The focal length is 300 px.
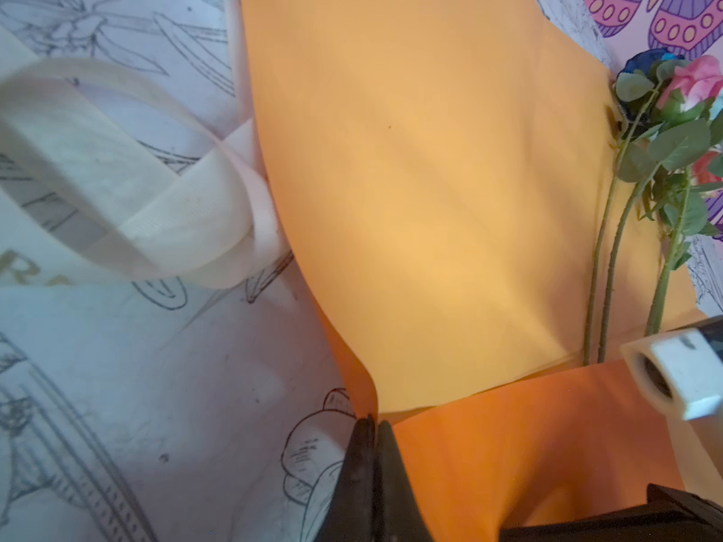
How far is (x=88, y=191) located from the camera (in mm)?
85

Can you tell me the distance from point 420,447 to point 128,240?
4.89 inches

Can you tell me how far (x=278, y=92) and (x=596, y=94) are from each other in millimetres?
377

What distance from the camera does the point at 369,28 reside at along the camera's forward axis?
152 millimetres

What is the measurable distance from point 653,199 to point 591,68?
16.0 cm

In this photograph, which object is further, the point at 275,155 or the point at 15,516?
the point at 275,155

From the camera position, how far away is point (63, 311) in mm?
81

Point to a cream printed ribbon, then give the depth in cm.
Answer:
(96,163), 8.6 cm

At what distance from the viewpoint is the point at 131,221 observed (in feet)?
0.290

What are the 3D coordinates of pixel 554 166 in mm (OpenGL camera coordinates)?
(154, 78, -236)

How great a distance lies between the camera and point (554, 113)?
0.255 metres

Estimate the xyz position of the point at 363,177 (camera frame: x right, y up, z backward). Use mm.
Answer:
(1, 38, -132)

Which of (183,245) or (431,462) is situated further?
(431,462)

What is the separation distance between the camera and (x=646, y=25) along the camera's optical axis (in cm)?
39.9

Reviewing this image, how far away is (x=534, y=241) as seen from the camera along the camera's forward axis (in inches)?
7.77

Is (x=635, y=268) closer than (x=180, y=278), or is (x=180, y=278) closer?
(x=180, y=278)

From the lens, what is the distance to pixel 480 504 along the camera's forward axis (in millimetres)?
137

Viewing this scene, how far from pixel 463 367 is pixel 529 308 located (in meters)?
0.067
